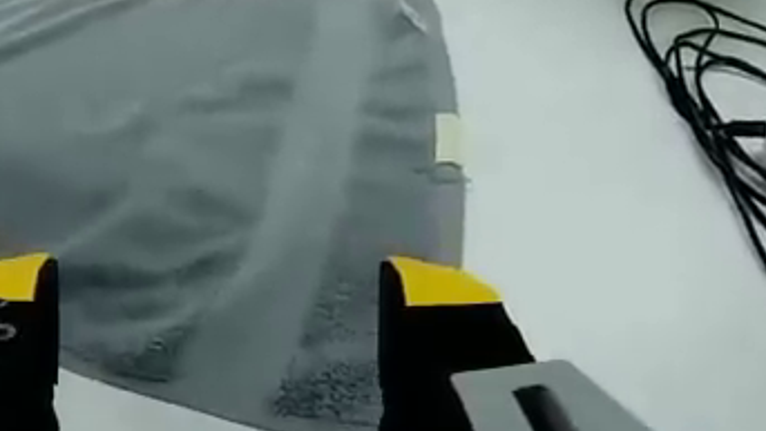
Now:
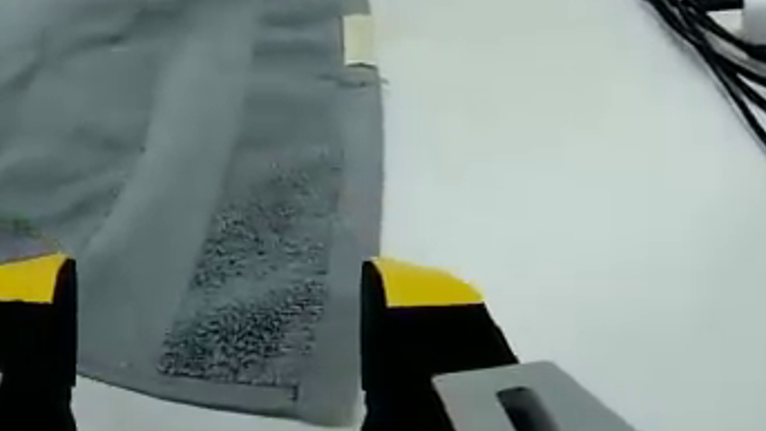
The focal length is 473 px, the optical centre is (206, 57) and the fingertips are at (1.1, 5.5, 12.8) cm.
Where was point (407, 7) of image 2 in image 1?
[488, 110]
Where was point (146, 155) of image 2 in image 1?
[262, 224]
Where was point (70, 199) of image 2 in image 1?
[191, 258]
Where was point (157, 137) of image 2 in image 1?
[271, 208]
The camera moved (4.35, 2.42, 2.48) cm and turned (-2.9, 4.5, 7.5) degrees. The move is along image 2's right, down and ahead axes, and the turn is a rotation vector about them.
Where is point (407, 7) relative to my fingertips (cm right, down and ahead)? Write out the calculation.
Match in image 1: (488, 110)
Lens distortion: too large to triangulate
Estimated depth ≈ 22.6 cm
Right of the camera ≈ 10.3 cm
Down from the camera ≈ -2.5 cm
From the fingertips = (right, down, depth) - fingertips = (10.3, -2.5, 22.6) - (1.1, 5.5, 12.8) = (9.2, -8.0, 9.8) cm
Between the fingers? no
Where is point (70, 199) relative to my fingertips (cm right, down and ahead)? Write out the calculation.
Match in image 1: (191, 258)
Lens distortion: too large to triangulate
Estimated depth ≈ 18.0 cm
Right of the camera ≈ -5.5 cm
Down from the camera ≈ 5.8 cm
From the fingertips = (right, down, depth) - fingertips = (-5.5, 5.8, 18.0) - (1.1, 5.5, 12.8) = (-6.6, 0.3, 5.2) cm
Between the fingers? no
